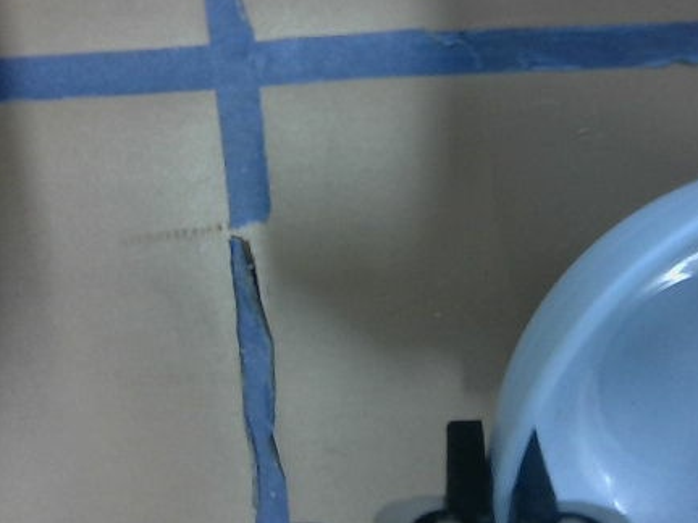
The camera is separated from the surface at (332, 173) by 7.1 inches.
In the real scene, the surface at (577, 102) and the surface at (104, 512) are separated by 6.4 inches, point to point.
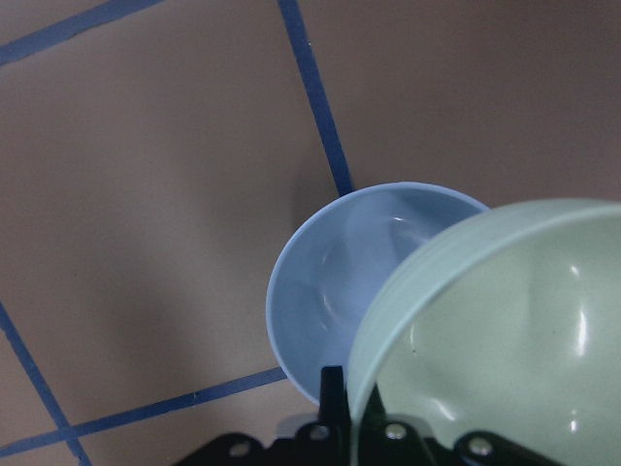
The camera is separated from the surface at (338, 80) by 10.0 inches.
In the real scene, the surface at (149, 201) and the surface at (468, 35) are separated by 8.1 inches, point to point.
